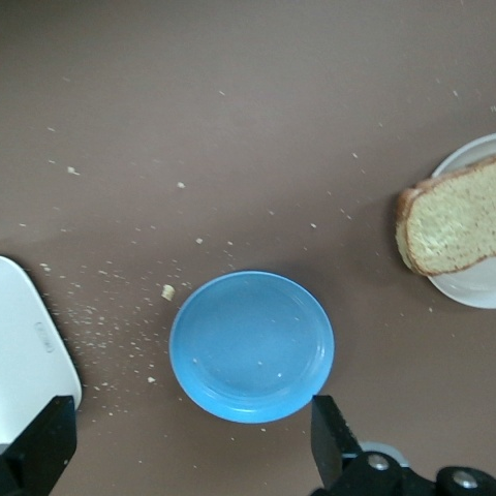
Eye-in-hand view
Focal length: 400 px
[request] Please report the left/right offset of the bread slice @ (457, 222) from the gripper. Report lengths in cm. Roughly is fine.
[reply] Right by 27 cm.
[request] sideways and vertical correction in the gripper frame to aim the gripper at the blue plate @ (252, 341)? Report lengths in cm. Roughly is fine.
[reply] Right by 5 cm / down by 8 cm.
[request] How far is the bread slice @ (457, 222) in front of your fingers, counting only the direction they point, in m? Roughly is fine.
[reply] Around 0.27 m.
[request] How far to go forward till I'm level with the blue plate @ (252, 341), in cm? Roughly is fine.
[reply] Around 33 cm.
